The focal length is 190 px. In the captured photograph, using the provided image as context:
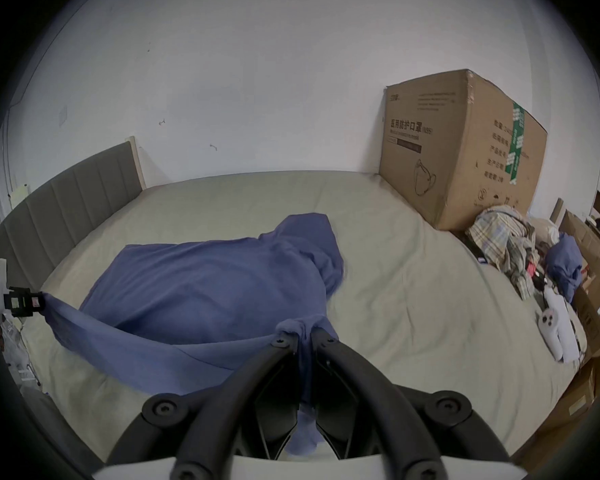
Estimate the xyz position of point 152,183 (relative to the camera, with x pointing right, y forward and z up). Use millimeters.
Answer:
(-1009, 1041, 391)

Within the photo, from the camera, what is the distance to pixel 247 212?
582 mm

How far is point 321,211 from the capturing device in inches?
22.85

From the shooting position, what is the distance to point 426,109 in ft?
1.539

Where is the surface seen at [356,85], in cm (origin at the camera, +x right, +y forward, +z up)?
(27.2, 74.9, 78.6)

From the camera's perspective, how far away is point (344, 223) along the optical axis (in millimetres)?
522

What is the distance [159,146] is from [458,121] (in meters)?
1.443

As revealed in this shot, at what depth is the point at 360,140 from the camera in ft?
3.014

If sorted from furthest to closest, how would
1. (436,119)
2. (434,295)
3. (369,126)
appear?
(369,126), (436,119), (434,295)

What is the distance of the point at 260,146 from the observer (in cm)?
95.2

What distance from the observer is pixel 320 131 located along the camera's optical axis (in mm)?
904

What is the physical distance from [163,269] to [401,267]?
1.740 feet

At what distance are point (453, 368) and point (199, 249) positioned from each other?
557 mm

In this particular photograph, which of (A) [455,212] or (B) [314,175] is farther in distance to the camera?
(B) [314,175]

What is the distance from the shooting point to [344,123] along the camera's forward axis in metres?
0.872

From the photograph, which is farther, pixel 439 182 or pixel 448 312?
pixel 439 182

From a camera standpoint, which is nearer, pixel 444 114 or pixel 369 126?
pixel 444 114

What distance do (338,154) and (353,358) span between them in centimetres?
105.2

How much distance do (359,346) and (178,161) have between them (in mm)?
1278

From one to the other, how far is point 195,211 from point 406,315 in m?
0.684

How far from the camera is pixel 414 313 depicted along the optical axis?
0.904 ft

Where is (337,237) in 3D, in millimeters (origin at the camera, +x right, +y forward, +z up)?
(90, 462, 5)

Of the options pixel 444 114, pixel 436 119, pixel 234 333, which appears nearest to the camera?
pixel 234 333
